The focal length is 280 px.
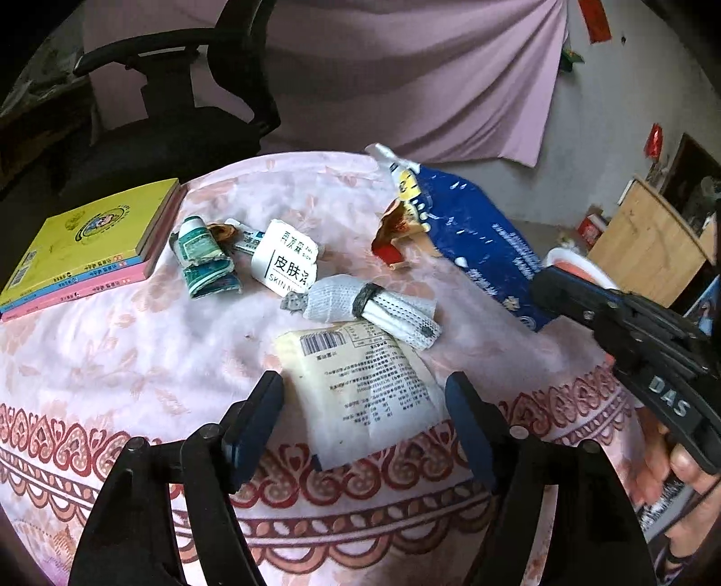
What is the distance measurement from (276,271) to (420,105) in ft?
3.335

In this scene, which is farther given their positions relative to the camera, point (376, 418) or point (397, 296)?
point (397, 296)

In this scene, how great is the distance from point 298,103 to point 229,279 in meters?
0.853

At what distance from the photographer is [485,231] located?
13.3cm

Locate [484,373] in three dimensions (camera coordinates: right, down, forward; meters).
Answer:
(0.063, 0.036, 0.131)

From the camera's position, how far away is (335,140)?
85.0cm

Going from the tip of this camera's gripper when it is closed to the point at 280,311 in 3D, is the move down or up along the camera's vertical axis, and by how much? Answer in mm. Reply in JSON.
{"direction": "up", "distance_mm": 31}

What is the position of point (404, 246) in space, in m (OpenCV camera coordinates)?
(0.033, -0.044, 0.208)

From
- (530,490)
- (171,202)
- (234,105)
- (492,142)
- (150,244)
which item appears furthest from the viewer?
(492,142)

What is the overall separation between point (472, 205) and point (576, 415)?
142 mm

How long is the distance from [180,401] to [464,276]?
197mm

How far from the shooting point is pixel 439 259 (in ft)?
0.677

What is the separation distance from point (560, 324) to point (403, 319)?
0.468ft

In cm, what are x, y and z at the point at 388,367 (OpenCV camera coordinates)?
(1.2, 2.8, 12.3)

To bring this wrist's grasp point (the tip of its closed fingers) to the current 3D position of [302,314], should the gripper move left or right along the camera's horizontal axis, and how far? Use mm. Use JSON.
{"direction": "left", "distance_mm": 30}

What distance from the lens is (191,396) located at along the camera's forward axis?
98 millimetres

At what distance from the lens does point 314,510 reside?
8.2 cm

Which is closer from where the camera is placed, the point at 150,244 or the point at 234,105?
the point at 150,244

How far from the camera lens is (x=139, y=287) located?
5.03 inches

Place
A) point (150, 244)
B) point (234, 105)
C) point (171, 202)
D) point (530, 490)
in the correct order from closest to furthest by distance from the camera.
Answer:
point (530, 490) → point (150, 244) → point (171, 202) → point (234, 105)

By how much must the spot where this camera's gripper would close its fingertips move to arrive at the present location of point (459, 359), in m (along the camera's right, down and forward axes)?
(0.051, -0.006, 0.004)

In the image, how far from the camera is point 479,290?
0.190m

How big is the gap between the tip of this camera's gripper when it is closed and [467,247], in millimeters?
87

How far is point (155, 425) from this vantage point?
86 millimetres

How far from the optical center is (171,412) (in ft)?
0.300

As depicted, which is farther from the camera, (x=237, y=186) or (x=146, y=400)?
(x=237, y=186)

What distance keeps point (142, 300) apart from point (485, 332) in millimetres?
202
